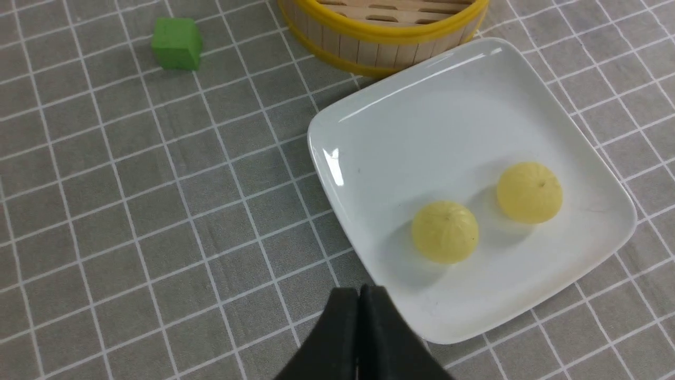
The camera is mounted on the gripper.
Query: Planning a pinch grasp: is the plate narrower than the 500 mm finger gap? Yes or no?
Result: Yes.
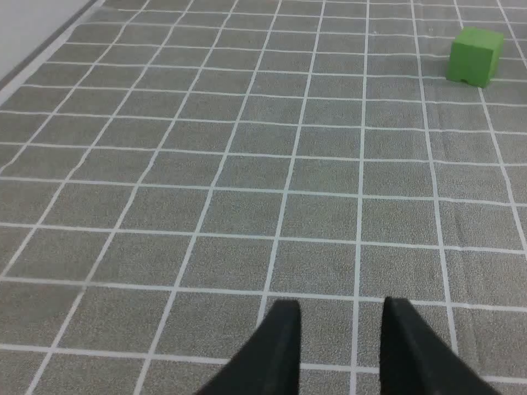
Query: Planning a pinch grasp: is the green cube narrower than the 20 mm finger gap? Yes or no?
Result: No.
